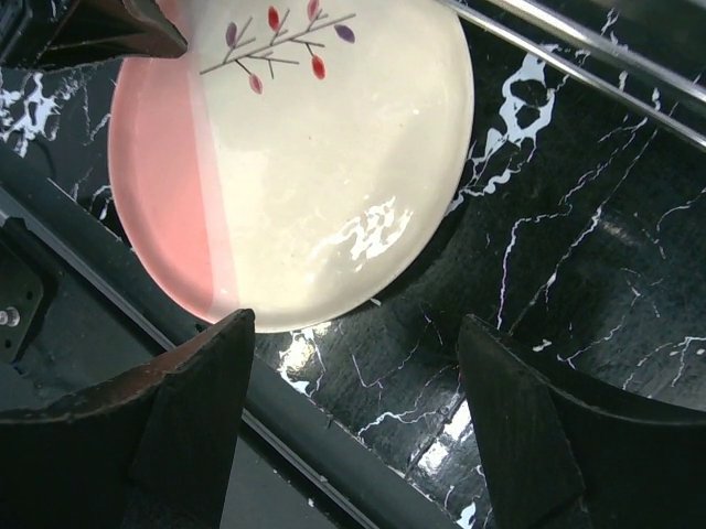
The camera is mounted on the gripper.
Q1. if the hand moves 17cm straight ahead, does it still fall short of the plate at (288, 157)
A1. no

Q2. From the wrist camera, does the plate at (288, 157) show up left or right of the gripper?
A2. left

